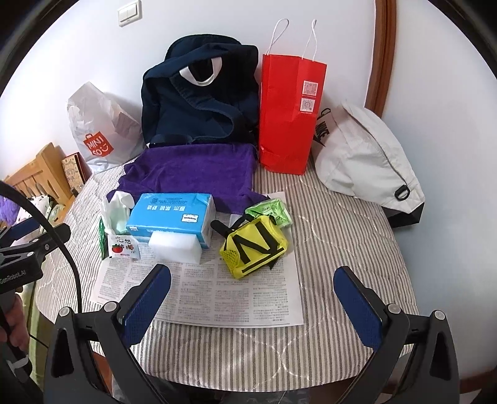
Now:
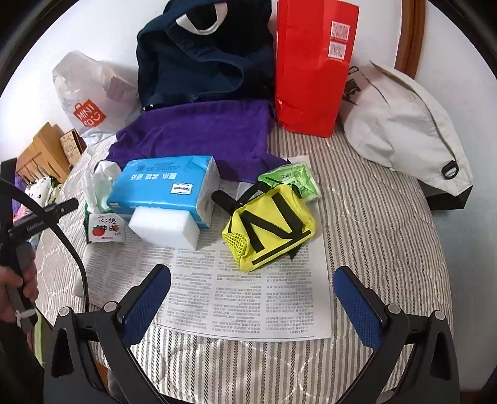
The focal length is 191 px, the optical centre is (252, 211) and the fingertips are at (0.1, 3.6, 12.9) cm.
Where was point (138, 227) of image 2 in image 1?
[154, 247]
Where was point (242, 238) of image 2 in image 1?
[234, 253]
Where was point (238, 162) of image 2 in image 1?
[229, 199]
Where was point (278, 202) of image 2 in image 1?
[260, 228]
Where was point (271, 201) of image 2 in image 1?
[255, 227]
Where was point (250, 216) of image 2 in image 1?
[240, 238]
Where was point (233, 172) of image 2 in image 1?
[225, 206]
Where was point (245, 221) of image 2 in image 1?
[236, 242]
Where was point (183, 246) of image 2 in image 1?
[190, 261]
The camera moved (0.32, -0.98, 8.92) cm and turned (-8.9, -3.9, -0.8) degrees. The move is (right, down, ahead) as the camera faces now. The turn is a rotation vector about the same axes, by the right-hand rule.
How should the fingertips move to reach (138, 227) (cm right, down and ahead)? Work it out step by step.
Match in image 1: (154, 247)
Lens distortion: too large to triangulate
Depth by eye ≈ 20.2 cm
Right of the camera ≈ -13.9 cm
Down from the camera ≈ 2.0 cm
From the fingertips = (right, down, depth) − fingertips = (-13.9, 2.0, 20.2) − (0.1, 3.6, 12.9) = (-14.0, -1.6, 7.3) cm
Between the fingers? no
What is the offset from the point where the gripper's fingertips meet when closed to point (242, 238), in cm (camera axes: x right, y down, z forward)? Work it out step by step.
Match in image 1: (234, 253)
Lens distortion: too large to triangulate
Depth by eye ≈ 20.5 cm
Right of the camera = (x − centre x) × depth / focal length = (242 − 252) × 20.5 / 191 = -1.1 cm
Down from the camera = (y − centre y) × depth / focal length = (238 − 211) × 20.5 / 191 = 2.9 cm
From the fingertips = (right, down, depth) − fingertips = (-1.1, 2.9, 20.5) − (0.1, 3.6, 12.9) = (-1.2, -0.7, 7.6) cm
Between the fingers? no
